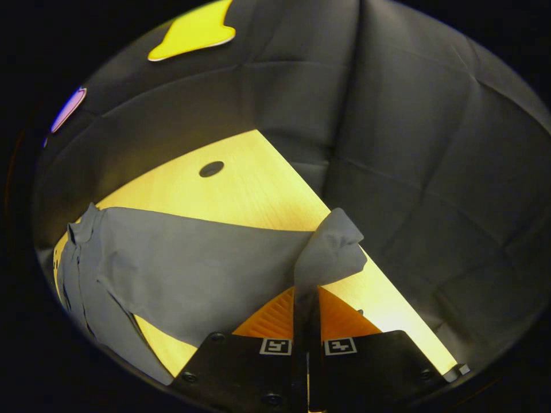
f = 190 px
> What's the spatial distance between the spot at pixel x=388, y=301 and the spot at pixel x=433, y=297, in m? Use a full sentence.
In the real scene, the spot at pixel x=388, y=301 and the spot at pixel x=433, y=297 are separated by 0.468 m, point to point.
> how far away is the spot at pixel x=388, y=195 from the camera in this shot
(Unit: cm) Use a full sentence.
The spot at pixel x=388, y=195 has a depth from the camera of 40.5 cm.
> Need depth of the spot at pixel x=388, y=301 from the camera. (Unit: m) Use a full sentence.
The distance from the camera to the spot at pixel x=388, y=301 is 0.139 m.
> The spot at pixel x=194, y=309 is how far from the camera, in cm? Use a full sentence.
The spot at pixel x=194, y=309 appears at a camera distance of 14.0 cm.
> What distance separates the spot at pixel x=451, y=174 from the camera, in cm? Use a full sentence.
The estimated depth of the spot at pixel x=451, y=174 from the camera is 26.6 cm.
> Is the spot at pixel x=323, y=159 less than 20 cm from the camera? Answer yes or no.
No
